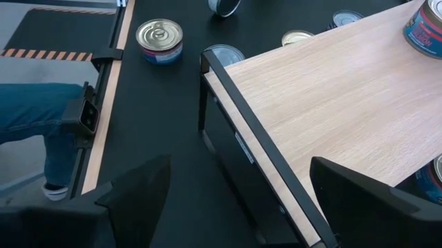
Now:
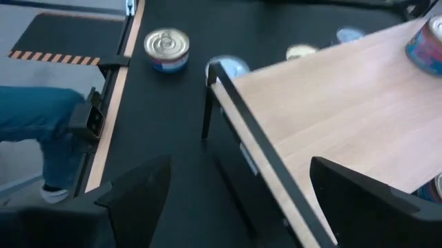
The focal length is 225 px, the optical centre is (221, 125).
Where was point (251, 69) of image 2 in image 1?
[245, 58]
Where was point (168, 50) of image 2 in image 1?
[161, 41]
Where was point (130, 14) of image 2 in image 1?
[121, 6]
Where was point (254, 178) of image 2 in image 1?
[252, 168]
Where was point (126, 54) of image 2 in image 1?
[118, 46]
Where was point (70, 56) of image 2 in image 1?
[64, 53]
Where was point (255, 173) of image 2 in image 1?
[251, 161]
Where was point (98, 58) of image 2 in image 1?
[91, 54]
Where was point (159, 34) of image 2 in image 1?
[151, 25]
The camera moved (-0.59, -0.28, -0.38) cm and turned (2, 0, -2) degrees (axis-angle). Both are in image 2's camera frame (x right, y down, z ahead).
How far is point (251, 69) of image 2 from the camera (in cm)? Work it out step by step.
Match in image 1: (245, 58)
Lens distortion: small
With the camera's turn undone = (245, 58) rotated by (-2, 0, 2) degrees = (247, 67)
Parallax in x = 247 − 251 = -4 px, too small to triangulate
Estimated depth ≈ 47.7 cm
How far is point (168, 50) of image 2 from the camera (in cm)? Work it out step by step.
Match in image 1: (161, 41)
Lens distortion: small
With the camera's turn undone = (161, 41) rotated by (-2, 0, 2) degrees = (165, 48)
Parallax in x = 165 − 168 = -3 px, too small to triangulate
Estimated depth ≈ 42.8 cm
